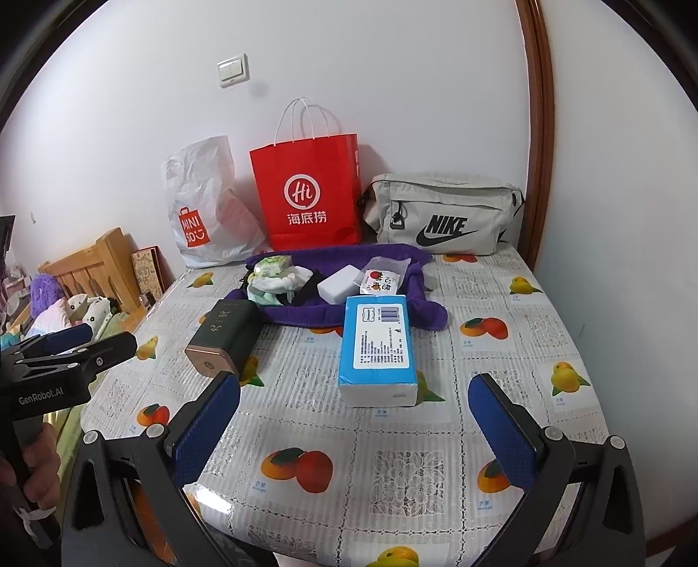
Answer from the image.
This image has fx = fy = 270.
### Distance of point (208, 305) from the lens?
51.8 cm

### Estimate the distance that separates point (208, 305) and point (492, 158).
79.1 cm

### Can you tell if point (349, 174) is closer to the camera than point (395, 364)?
No

### What's the depth of point (274, 134) in this frame?
59.6 cm

